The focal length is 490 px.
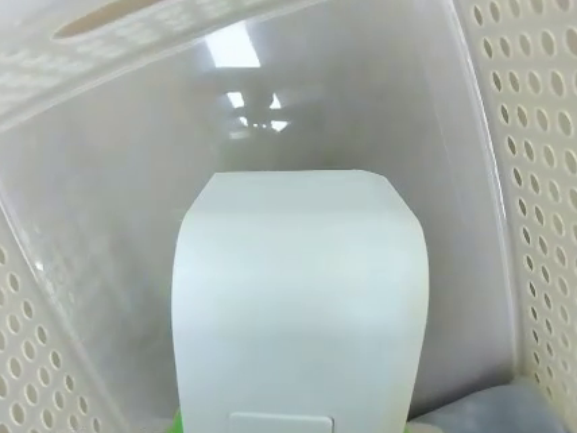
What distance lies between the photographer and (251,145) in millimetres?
175

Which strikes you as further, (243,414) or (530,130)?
(530,130)

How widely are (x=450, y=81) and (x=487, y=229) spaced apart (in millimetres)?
58

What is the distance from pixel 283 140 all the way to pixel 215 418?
113 millimetres

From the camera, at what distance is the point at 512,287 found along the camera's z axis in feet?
0.616

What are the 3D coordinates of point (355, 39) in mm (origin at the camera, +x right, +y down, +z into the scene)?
(24, -63, 166)

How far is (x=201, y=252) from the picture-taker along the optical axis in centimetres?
7.7

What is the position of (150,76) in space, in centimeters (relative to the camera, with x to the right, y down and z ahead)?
(-4.9, -5.2, 16.9)

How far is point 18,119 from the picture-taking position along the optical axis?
16.9 cm

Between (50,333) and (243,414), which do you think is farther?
(50,333)

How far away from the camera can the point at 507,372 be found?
0.198m

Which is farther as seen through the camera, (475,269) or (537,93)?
(475,269)

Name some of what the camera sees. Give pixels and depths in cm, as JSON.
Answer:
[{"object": "grey pouch", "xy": [502, 428], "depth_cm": 16.0}]

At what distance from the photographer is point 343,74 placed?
169mm

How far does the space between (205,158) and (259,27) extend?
5.1cm

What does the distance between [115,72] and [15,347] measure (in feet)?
0.354

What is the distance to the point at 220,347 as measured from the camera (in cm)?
7.7

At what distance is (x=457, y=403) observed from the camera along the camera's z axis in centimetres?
17.6
